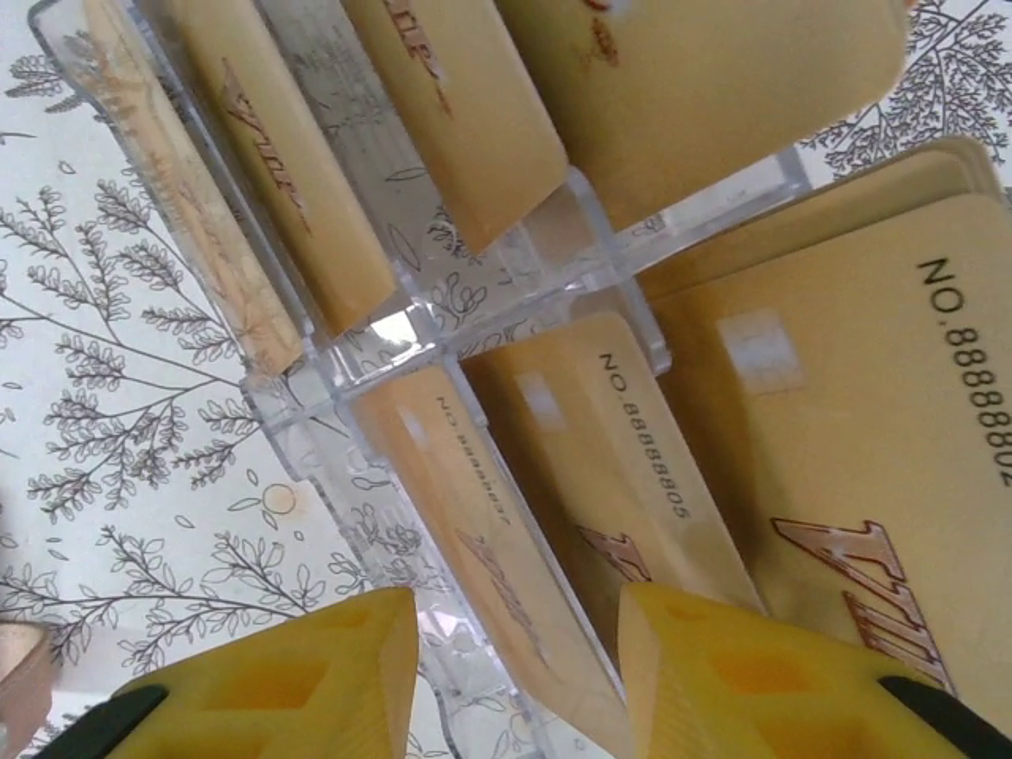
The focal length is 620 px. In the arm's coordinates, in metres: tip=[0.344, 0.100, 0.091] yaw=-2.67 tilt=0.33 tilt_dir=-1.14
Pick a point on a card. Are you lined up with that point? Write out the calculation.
Card: pixel (838, 386)
Going straight down, the gripper lands at: (510, 478)
Offset right in the picture ≈ 0.036 m
Offset up in the picture ≈ 0.035 m
Picture right, in the arm's axes = (cos(yaw), sin(yaw)) = (cos(-2.67), sin(-2.67)) = (-0.891, -0.454)
Picture up, in the arm's axes = (-sin(yaw), cos(yaw)) = (0.454, -0.891)
Move = offset right · picture right + offset up · picture up = 0.036 · (-0.891, -0.454) + 0.035 · (0.454, -0.891) = (-0.016, -0.048) m
New position = tip + move = (0.344, 0.100) + (-0.016, -0.048) = (0.328, 0.052) m
Length of the move = √((-0.016)² + (-0.048)²) = 0.051 m
Lined up (within 0.02 m)? 0.051 ≥ 0.02, so no
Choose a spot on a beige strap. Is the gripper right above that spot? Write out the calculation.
Beige strap: pixel (26, 663)
Going straight down, the gripper lands at: (510, 478)
Offset right in the picture ≈ -0.138 m
Offset up in the picture ≈ -0.050 m
Picture right, in the arm's axes = (cos(yaw), sin(yaw)) = (cos(-2.67), sin(-2.67)) = (-0.891, -0.454)
Picture up, in the arm's axes = (-sin(yaw), cos(yaw)) = (0.454, -0.891)
Move = offset right · picture right + offset up · picture up = -0.138 · (-0.891, -0.454) + (-0.050) · (0.454, -0.891) = (0.100, 0.107) m
New position = tip + move = (0.344, 0.100) + (0.100, 0.107) = (0.444, 0.207) m
Length of the move = √(0.100² + 0.107²) = 0.146 m
Lined up (within 0.02 m)? 0.146 ≥ 0.02, so no
